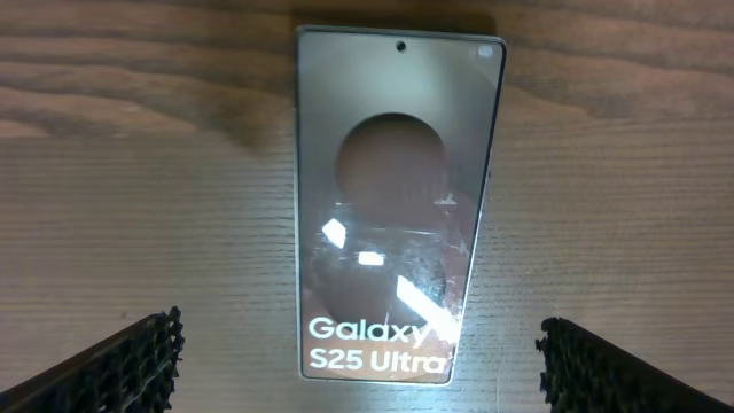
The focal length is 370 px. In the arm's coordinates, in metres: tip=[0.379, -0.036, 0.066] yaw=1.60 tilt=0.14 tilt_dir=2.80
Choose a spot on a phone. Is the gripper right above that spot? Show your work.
Phone: pixel (398, 87)
Going straight down, the gripper lands at: (360, 234)
Gap right in the image ≈ 0.015 m
Gap up in the image ≈ 0.061 m
Image right, in the arm's axes = (cos(yaw), sin(yaw)) = (cos(1.60), sin(1.60)) = (-0.029, 1.000)
Image up, in the arm's axes = (-sin(yaw), cos(yaw)) = (-1.000, -0.029)
Move = gap right * image right + gap up * image up = 0.015 * (-0.029, 1.000) + 0.061 * (-1.000, -0.029) = (-0.061, 0.013) m
New position = tip + move = (0.379, -0.036) + (-0.061, 0.013) = (0.318, -0.023) m
Length of the move = sqrt((-0.061)^2 + 0.013^2) = 0.062 m
Lined up (within 0.02 m)? 0.062 >= 0.02, so no
